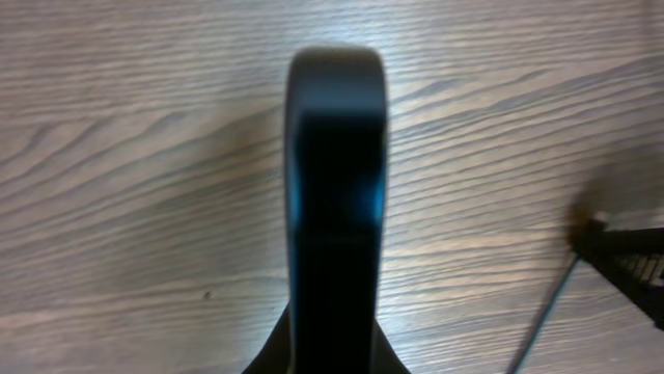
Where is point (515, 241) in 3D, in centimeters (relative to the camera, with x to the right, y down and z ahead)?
(14.6, 4.4, 27.0)

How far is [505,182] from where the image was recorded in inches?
10.18

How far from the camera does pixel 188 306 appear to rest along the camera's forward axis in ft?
0.820

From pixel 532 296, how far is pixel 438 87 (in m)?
0.193

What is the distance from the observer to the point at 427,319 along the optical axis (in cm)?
27.5

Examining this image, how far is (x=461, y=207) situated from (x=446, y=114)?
7.1 centimetres

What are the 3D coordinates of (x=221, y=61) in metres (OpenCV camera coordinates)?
(-0.073, -0.082, 0.220)

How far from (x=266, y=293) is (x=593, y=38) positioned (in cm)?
30.7

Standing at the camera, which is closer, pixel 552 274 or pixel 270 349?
pixel 270 349

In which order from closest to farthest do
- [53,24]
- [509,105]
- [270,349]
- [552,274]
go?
[270,349]
[53,24]
[509,105]
[552,274]

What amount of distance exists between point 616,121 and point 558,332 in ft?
0.603

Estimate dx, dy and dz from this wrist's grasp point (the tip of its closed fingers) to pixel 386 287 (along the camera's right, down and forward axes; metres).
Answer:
(0.043, 0.045, 0.169)

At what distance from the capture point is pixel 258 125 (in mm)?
230

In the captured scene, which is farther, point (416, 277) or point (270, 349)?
point (416, 277)

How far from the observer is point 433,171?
0.822 ft

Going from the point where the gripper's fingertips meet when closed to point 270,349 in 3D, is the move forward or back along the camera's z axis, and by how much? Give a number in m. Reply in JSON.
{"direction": "back", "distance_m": 0.033}

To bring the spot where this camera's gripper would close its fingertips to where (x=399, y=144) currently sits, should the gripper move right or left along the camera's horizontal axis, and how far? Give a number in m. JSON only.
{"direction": "right", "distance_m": 0.049}

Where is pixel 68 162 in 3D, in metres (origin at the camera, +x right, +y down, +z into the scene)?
(-0.175, -0.016, 0.221)

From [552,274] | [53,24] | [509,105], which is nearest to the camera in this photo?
[53,24]

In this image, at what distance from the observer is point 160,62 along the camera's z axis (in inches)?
8.49

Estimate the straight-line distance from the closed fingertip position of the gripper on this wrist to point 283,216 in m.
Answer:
0.156

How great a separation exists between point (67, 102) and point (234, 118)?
0.105 metres

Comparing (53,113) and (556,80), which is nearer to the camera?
(53,113)

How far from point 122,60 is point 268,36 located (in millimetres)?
94

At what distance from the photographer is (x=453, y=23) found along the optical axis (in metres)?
0.231

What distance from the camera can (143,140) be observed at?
22.4 centimetres

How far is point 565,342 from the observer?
0.971ft
